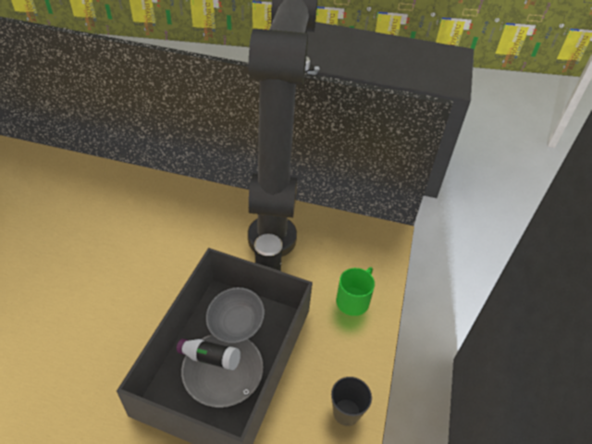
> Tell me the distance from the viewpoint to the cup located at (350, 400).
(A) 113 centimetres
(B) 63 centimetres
(A)
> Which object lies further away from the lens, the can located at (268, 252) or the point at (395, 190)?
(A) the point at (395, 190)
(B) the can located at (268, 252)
(A)
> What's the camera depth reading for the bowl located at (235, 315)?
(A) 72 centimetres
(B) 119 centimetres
(B)
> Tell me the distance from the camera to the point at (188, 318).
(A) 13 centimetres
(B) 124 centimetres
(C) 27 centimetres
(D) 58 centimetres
(B)
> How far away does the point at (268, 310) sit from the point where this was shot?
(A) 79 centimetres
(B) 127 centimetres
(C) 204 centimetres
(B)
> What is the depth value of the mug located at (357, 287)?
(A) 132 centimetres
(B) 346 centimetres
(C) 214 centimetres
(A)
